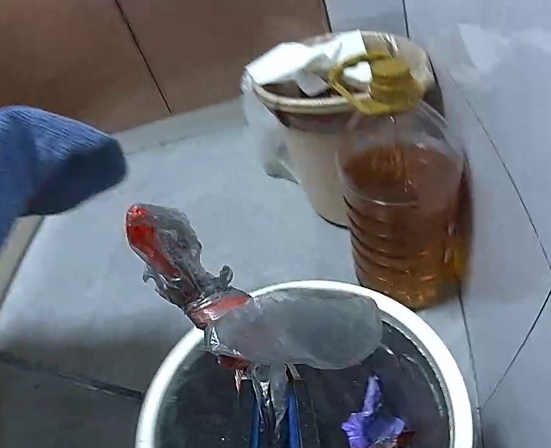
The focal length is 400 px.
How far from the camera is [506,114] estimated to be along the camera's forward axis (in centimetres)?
28.3

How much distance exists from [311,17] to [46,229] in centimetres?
89.7

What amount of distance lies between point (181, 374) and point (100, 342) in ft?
1.57

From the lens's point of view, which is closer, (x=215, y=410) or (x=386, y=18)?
(x=215, y=410)

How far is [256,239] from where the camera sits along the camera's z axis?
0.76 m

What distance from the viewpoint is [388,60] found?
387 millimetres

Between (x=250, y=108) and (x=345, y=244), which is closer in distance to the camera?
(x=345, y=244)

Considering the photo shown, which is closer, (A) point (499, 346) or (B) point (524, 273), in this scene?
(B) point (524, 273)

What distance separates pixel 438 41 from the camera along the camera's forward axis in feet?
1.53

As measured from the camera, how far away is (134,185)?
3.345 feet

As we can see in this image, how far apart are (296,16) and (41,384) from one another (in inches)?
37.65

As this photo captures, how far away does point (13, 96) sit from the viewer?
961mm

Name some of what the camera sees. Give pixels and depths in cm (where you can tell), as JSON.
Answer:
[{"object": "crinkled clear-and-red plastic wrapper", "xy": [258, 316]}, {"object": "full beige bucket", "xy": [309, 136], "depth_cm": 56.1}, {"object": "grey floor", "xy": [199, 187], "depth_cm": 92.1}, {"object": "purple wrapper", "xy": [369, 417], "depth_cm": 34.1}]

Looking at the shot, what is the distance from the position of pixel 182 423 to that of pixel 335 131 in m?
0.40

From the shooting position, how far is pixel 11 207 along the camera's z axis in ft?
0.97

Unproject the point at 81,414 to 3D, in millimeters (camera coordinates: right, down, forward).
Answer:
(-347, 325, 587)

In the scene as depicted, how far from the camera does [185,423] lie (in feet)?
0.98

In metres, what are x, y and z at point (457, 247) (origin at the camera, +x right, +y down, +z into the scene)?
(0.236, 0.025, 0.481)
